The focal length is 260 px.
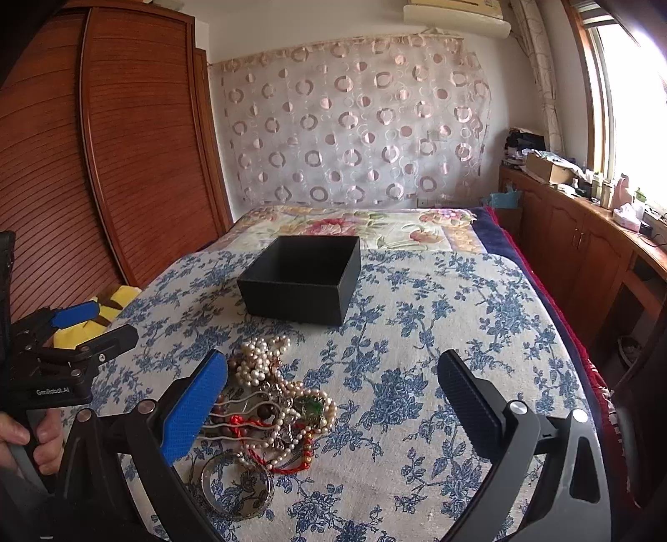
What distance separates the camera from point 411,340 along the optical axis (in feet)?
0.866

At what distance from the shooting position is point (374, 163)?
6.374 feet

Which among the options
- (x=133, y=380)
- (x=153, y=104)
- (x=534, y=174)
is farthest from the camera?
(x=534, y=174)

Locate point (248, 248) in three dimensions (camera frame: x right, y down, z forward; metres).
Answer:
(-0.383, -0.149, 1.122)

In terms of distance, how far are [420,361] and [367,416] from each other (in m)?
0.079

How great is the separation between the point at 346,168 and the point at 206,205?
3.981 feet

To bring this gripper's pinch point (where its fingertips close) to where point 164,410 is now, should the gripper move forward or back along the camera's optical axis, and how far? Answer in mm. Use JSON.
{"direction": "back", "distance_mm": 68}

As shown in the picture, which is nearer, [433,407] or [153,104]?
[433,407]

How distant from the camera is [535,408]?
0.527 ft

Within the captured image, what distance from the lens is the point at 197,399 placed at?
77mm

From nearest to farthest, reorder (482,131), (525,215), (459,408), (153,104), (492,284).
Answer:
1. (459,408)
2. (492,284)
3. (153,104)
4. (525,215)
5. (482,131)

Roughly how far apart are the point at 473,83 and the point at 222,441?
241.4cm

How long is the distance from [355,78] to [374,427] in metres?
2.201

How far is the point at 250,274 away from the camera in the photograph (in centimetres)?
32.1

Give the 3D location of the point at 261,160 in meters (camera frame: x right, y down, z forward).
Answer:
(-0.637, -1.085, 2.060)

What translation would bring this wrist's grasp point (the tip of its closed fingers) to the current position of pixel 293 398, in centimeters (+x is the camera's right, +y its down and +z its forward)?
(-3.5, 6.6, 7.7)

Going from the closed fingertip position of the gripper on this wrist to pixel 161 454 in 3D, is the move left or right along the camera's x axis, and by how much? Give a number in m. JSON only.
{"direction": "left", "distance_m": 0.045}

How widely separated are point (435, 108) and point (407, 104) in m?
0.233

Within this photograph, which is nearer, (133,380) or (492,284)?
(133,380)

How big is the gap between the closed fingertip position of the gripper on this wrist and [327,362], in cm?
13.2

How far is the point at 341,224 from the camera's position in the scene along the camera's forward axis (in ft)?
4.309

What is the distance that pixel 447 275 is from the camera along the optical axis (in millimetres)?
355

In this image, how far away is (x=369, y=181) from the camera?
2.039 m

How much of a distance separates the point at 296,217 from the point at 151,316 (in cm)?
120.0

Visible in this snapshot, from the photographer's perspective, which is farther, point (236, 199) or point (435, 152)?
point (236, 199)

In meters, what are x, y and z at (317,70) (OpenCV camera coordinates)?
(-0.116, -1.694, 1.547)

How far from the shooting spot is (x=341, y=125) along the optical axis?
1.804 metres
